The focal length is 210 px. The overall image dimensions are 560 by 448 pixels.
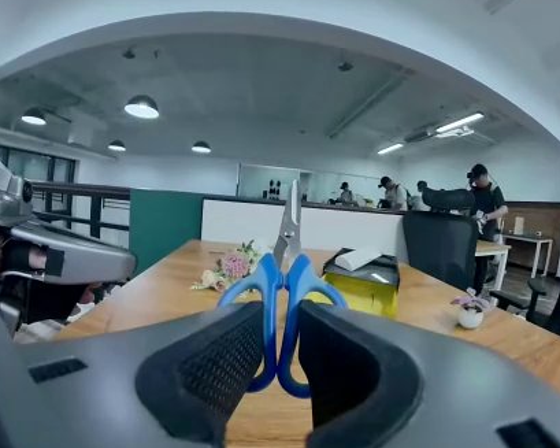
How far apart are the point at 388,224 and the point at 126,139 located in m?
6.596

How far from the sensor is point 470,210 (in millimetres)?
961

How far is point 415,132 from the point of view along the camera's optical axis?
423.0cm

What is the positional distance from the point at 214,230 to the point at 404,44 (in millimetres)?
1715

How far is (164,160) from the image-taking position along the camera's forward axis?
5.049 m

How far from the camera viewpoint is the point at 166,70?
286.2 centimetres

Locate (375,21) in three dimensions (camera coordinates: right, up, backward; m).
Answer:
(0.664, 1.370, -0.955)

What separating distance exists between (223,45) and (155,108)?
139.6 cm

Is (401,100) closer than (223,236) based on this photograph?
No

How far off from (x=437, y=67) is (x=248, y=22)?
1431 millimetres

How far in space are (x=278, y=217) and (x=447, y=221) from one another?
952 mm

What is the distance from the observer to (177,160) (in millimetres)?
5090

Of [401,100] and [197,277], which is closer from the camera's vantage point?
[197,277]

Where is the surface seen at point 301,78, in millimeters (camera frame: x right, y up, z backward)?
(400, 2632, -3229)

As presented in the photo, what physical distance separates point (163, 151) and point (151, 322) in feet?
18.985

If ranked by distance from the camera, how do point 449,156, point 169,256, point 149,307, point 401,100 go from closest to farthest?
point 149,307 < point 169,256 < point 401,100 < point 449,156

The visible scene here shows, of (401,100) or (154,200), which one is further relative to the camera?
(401,100)

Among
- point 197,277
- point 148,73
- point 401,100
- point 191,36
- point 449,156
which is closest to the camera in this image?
point 197,277

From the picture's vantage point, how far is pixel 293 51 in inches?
99.34

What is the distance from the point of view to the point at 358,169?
17.341ft

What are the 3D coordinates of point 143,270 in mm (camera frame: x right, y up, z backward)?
(-751, -270, -1026)

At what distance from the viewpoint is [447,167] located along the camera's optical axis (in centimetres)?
397.0

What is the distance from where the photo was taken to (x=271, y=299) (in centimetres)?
11.9
